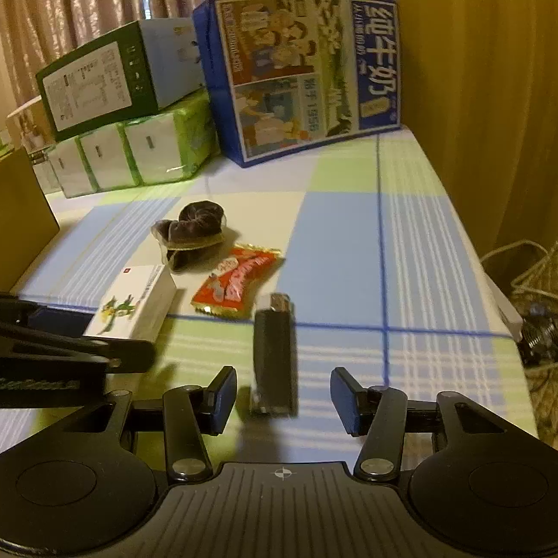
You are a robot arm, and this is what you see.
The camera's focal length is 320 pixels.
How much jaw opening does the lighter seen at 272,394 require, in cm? 2.3 centimeters
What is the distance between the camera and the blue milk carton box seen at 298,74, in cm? 33.9 centimeters
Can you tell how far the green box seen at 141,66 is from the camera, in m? 0.284 meters
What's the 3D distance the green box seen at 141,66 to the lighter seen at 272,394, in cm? 38.4 centimeters
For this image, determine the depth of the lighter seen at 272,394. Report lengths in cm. 16.8 centimeters
